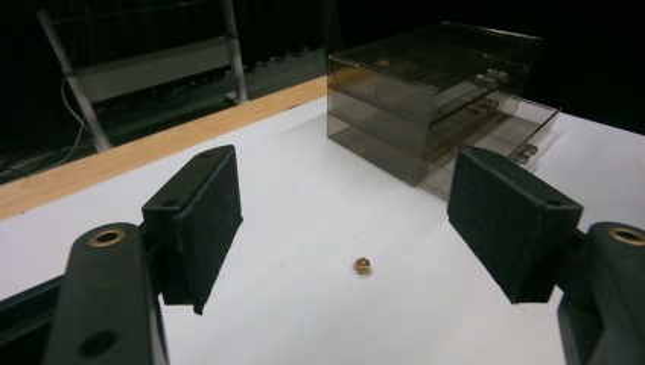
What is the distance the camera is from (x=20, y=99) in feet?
4.448

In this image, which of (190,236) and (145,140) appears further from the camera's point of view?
(145,140)

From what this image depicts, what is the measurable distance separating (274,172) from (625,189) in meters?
0.363

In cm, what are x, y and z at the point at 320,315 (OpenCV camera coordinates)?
(-0.1, 9.3, 22.8)

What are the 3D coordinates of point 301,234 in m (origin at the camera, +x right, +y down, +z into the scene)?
(-0.017, 0.046, 0.288)

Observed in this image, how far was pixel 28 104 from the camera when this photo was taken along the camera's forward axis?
137.3 cm

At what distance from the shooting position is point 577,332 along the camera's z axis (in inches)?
2.69

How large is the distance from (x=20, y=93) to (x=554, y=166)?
5.966 ft

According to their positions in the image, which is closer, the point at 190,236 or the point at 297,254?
the point at 190,236

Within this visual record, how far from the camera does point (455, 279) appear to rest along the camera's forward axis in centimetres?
25.1

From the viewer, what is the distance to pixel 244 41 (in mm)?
2299

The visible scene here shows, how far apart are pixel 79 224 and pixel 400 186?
308 millimetres

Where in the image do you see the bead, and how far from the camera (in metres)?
(362, 266), 0.254 metres

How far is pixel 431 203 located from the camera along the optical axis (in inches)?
12.59

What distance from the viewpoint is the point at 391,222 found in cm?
29.9

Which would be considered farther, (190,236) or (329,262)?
(329,262)

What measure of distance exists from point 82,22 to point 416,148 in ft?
6.416

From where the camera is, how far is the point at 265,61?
250.6cm
